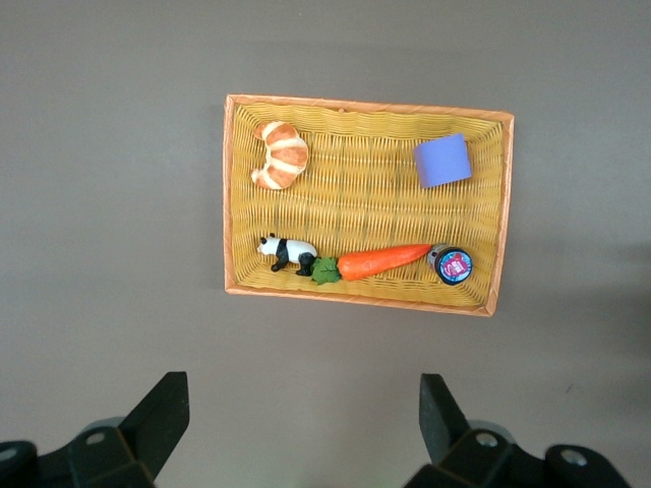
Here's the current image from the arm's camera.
Query: What's the distance from my viewpoint to the point at (41, 92), in m? Return JSON.
Result: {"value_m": 0.622}
Query: distance from camera to the point at (27, 154), in m? Return JSON.
Result: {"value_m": 0.636}
Query: How far does the camera sit from the point at (395, 87), in m? Return JSON.
Result: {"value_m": 0.592}
Query: In this picture, how far from the camera is the point at (95, 256), in m? Return JSON.
Result: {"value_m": 0.651}
Query: What is the depth value of the point at (299, 434), in m? Return JSON.
Result: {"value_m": 0.669}
Query: In this picture, how far from the camera is the point at (60, 174), in m? Return JSON.
Result: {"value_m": 0.637}
Query: What distance is the point at (111, 426) from the camera at, in m? Return JSON.
Result: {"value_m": 0.112}
